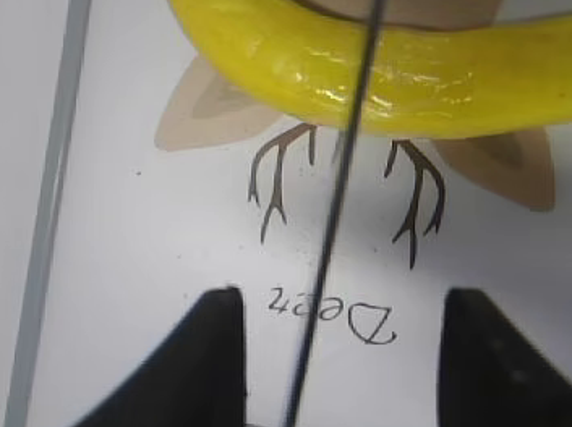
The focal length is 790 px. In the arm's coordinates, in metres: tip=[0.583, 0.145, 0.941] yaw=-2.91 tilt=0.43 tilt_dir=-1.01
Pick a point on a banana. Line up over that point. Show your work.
Banana: at (501, 78)
Where the gripper would land: (402, 253)
Offset right in the picture ≈ 0.031 m
Offset up in the picture ≈ 0.056 m
Picture right, in the arm's axes = (cos(yaw), sin(yaw)) = (cos(-2.91), sin(-2.91)) = (-0.973, -0.230)
Picture up, in the arm's axes = (-sin(yaw), cos(yaw)) = (0.230, -0.973)
Move = offset right * picture right + offset up * picture up = 0.031 * (-0.973, -0.230) + 0.056 * (0.230, -0.973) = (-0.017, -0.062) m
New position = tip + move = (0.583, 0.145) + (-0.017, -0.062) = (0.566, 0.083) m
Length of the move = sqrt((-0.017)^2 + (-0.062)^2) = 0.064 m
Lined up to begin with (within 0.02 m)? 0.064 >= 0.02, so no
